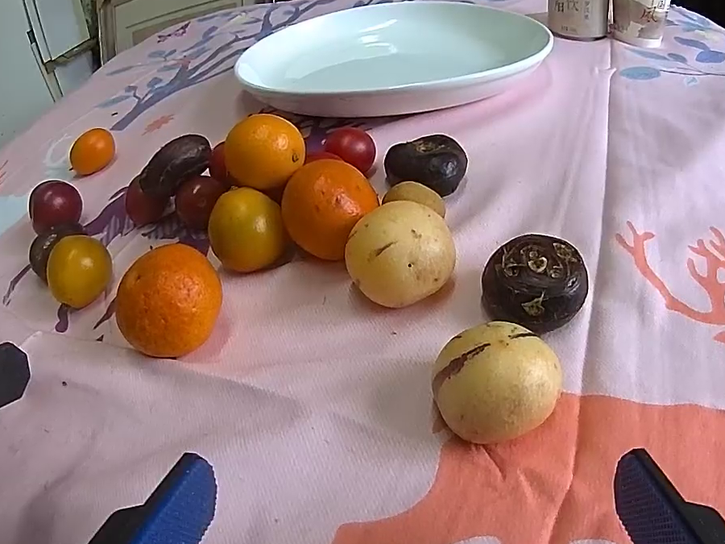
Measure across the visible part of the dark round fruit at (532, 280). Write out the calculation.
Actual size ≈ 4.0 cm
Opposite edges: (486, 266), (586, 297)
Apparent size = √((586 - 486)² + (297 - 266)²) = 105 px
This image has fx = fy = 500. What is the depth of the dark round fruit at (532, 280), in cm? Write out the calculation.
Distance = focal length × actual size / apparent size = 500 × 4.0 / 105 = 19.0 cm
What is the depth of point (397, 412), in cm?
16.8
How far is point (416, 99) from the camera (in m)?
0.28
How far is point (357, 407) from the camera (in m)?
0.17
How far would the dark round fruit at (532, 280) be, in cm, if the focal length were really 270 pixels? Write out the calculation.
Distance = focal length × actual size / apparent size = 270 × 4.0 / 105 = 10.3 cm
